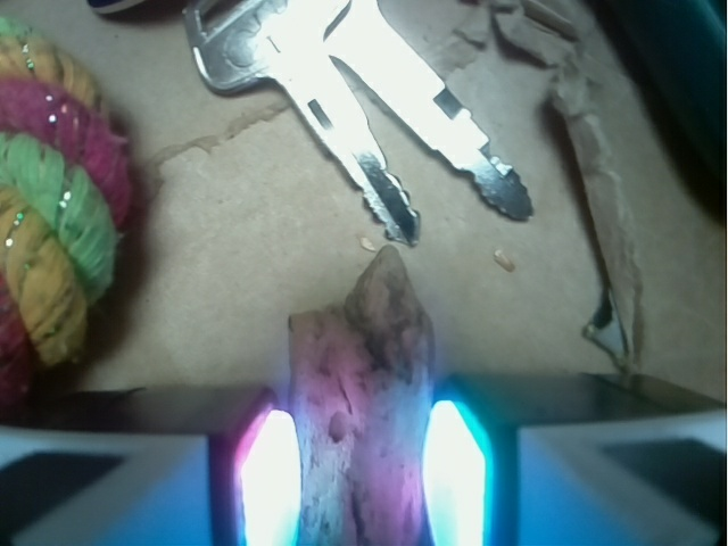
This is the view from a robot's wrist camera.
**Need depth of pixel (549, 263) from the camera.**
6.6 cm

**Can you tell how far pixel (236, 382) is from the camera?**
6.3 cm

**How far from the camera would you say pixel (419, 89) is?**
6.4 cm

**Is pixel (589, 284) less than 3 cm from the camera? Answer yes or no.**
no

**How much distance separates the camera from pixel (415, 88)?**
6.4 cm

